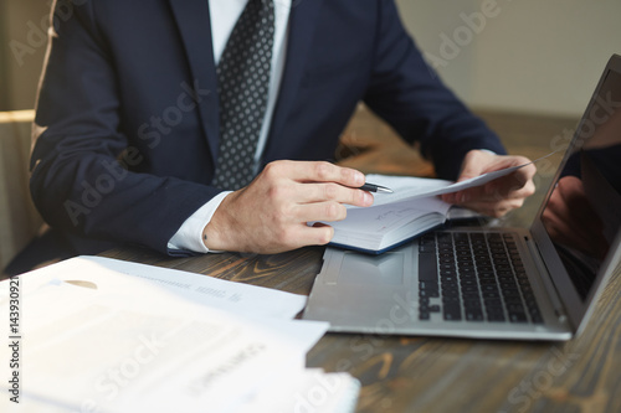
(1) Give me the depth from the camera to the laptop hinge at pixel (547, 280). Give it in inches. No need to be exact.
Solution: 34 in or so.
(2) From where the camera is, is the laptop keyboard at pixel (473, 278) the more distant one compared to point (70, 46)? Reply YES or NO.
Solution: NO.
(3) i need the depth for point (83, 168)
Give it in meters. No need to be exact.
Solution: Maybe 1.06 m.
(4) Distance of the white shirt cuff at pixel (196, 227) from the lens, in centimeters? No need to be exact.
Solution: 94 cm.
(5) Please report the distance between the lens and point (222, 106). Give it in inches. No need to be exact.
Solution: It's about 49 in away.
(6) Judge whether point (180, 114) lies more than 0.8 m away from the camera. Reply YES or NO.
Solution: YES.
